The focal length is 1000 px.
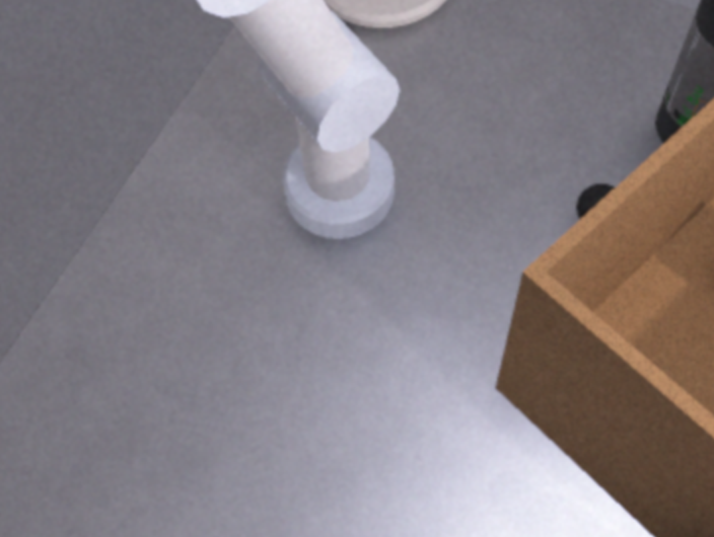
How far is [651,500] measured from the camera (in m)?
0.745

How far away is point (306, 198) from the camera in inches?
35.53

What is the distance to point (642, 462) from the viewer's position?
0.713 meters

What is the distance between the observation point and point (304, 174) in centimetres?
91.4

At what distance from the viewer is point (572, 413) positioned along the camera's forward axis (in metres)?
0.753

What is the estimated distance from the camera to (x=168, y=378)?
868mm

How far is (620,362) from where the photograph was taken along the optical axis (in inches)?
24.93

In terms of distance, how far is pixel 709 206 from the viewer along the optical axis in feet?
3.015
